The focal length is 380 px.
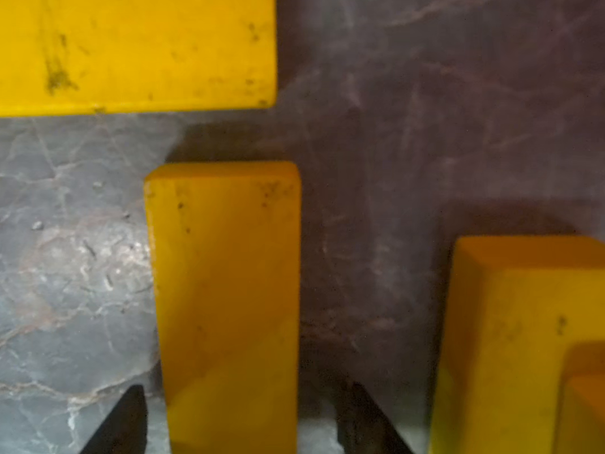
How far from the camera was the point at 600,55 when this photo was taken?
0.08 m

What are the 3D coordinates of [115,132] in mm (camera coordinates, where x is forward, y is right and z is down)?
(78, -42, -20)

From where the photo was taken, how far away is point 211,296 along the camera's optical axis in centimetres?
7.4

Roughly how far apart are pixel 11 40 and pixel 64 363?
7.6 centimetres

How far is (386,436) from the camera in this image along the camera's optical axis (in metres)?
0.08

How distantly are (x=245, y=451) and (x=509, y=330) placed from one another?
2.36 inches

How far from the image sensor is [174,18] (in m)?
0.06

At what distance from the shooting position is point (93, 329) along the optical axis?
0.307 feet

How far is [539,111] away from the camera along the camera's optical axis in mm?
87

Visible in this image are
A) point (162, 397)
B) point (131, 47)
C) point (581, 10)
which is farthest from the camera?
point (162, 397)

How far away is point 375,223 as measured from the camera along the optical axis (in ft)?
0.30

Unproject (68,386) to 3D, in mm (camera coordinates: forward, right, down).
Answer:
(98, -64, 40)

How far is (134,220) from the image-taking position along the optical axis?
3.34 inches

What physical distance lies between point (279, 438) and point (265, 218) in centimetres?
4.8

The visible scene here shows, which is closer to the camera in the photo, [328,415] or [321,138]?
[321,138]

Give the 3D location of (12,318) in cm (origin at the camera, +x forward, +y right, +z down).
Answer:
(9.0, -7.5, 2.2)

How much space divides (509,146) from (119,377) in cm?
10.8

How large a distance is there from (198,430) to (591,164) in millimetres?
100

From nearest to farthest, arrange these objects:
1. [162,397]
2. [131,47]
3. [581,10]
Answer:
[131,47] < [581,10] < [162,397]

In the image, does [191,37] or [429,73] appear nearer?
[191,37]

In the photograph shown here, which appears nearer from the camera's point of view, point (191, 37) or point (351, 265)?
point (191, 37)

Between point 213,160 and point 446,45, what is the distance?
0.173ft

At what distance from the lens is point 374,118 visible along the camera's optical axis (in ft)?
0.27
